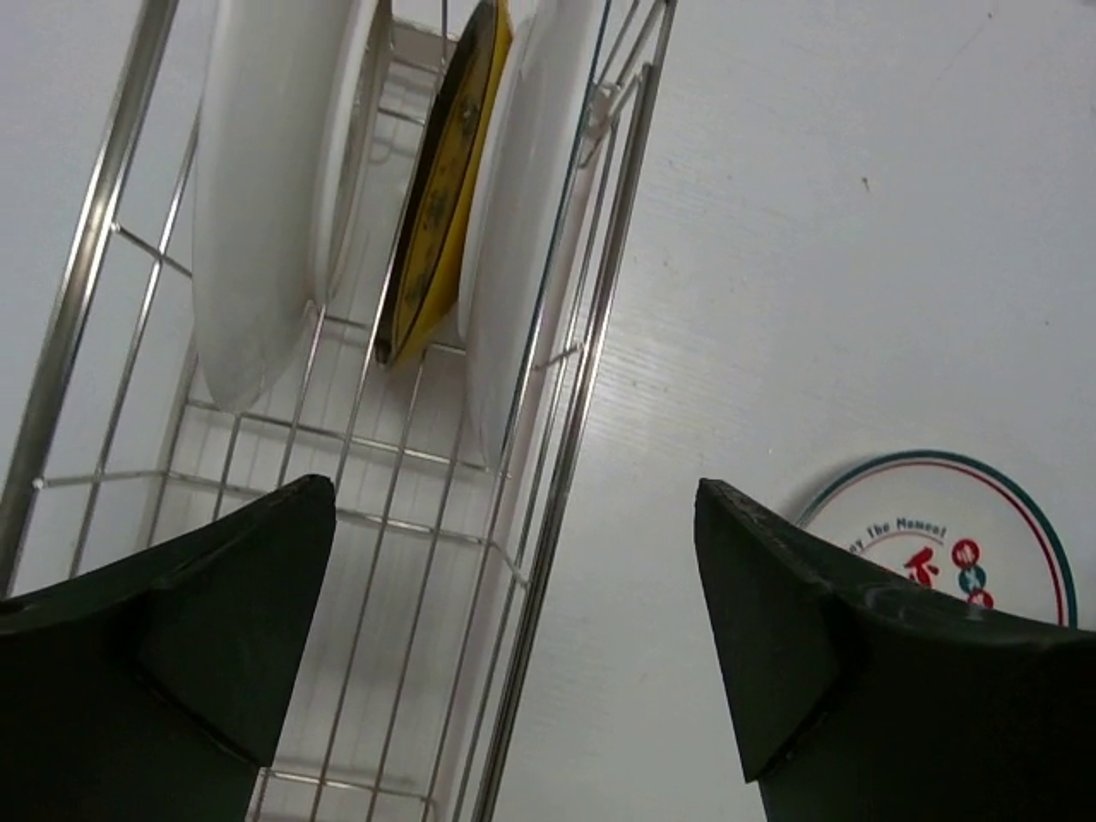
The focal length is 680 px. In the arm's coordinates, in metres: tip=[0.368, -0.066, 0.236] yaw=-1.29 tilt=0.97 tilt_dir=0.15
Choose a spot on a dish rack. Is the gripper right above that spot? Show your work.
Dish rack: at (439, 569)
Spot straight below the gripper: (454, 475)
Gap right in the picture ≈ -0.007 m
Gap up in the picture ≈ -0.050 m
Picture right, in the arm's axes = (cos(yaw), sin(yaw)) = (cos(-1.29), sin(-1.29)) = (0.277, -0.961)
Picture up, in the arm's axes = (-sin(yaw), cos(yaw)) = (0.961, 0.277)
Move = gap right × picture right + gap up × picture up = -0.007 × (0.277, -0.961) + (-0.050) × (0.961, 0.277) = (-0.050, -0.007) m
Target = tip + move = (0.368, -0.066) + (-0.050, -0.007) = (0.318, -0.073) m
Length of the move = √((-0.050)² + (-0.007)²) = 0.050 m
Lined up (within 0.02 m)? 0.050 ≥ 0.02, so no
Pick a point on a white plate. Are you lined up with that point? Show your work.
White plate: at (937, 518)
Spot straight below the gripper: (454, 475)
Gap right in the picture ≈ 0.287 m
Gap up in the picture ≈ -0.027 m
Picture right, in the arm's axes = (cos(yaw), sin(yaw)) = (cos(-1.29), sin(-1.29)) = (0.277, -0.961)
Picture up, in the arm's axes = (-sin(yaw), cos(yaw)) = (0.961, 0.277)
Move = gap right × picture right + gap up × picture up = 0.287 × (0.277, -0.961) + (-0.027) × (0.961, 0.277) = (0.054, -0.283) m
Target = tip + move = (0.368, -0.066) + (0.054, -0.283) = (0.422, -0.349) m
Length of the move = √(0.054² + (-0.283)²) = 0.288 m
Lined up (within 0.02 m)? 0.288 ≥ 0.02, so no
